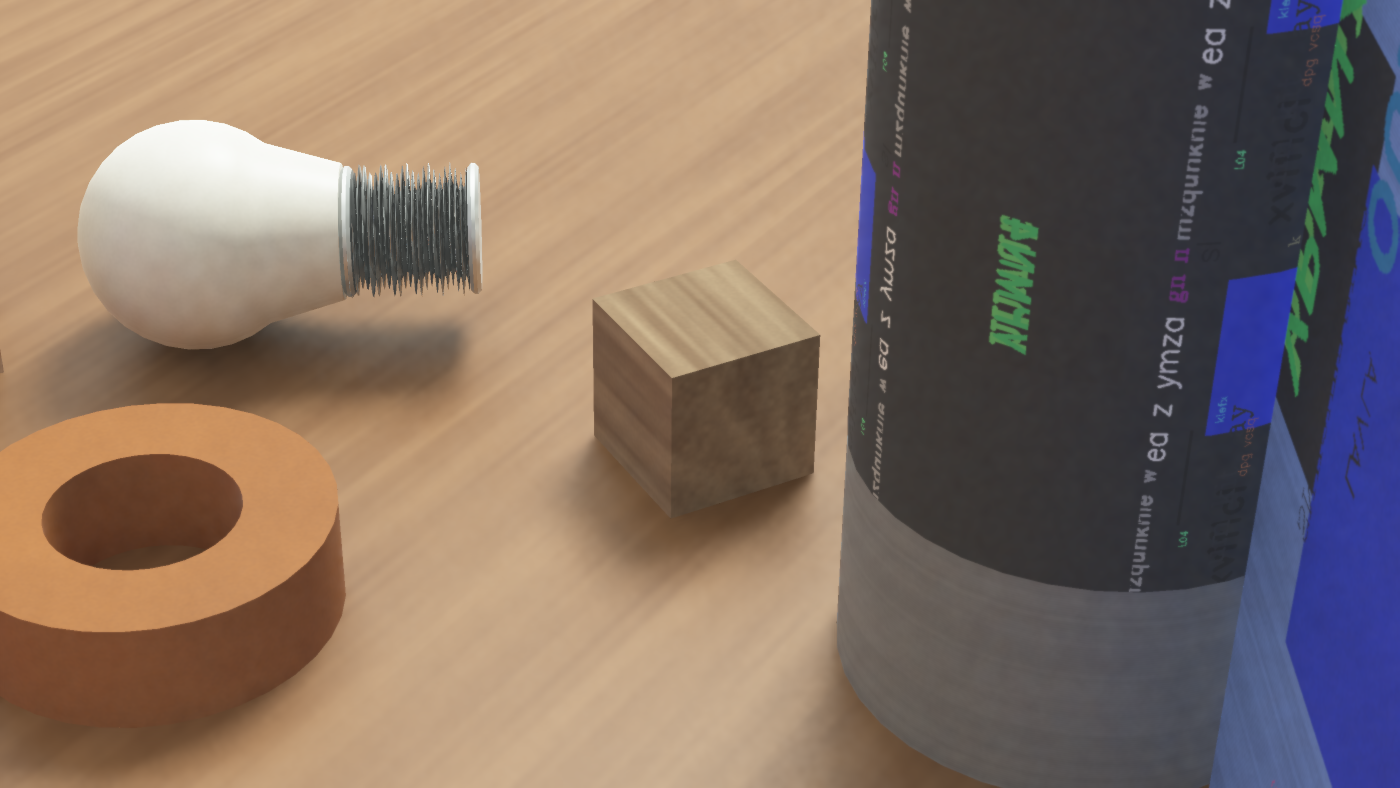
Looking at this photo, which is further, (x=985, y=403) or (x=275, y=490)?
(x=275, y=490)

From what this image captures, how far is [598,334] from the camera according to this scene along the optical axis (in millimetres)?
438

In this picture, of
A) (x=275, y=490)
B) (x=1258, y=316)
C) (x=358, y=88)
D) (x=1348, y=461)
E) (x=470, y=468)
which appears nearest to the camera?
(x=1348, y=461)

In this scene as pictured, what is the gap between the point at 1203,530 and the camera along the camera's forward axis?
34.6 cm

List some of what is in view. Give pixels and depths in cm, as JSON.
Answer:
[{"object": "block", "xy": [705, 386], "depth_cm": 42.0}]

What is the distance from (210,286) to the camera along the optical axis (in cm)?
45.1

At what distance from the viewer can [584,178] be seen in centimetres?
53.5

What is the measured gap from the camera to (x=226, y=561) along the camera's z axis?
38.8 cm

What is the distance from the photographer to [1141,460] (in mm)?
338

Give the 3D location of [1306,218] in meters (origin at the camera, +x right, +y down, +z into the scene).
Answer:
(0.076, -0.022, 0.308)

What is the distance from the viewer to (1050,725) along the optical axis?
36.5cm

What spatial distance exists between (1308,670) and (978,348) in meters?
0.063

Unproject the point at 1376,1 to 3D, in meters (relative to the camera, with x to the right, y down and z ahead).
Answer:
(0.076, -0.044, 0.278)

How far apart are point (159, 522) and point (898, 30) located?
6.50 inches

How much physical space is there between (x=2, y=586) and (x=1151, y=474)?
176 millimetres

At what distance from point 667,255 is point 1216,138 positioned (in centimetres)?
21.0

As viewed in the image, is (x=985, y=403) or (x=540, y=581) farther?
(x=540, y=581)

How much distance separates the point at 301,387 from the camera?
1.524 ft
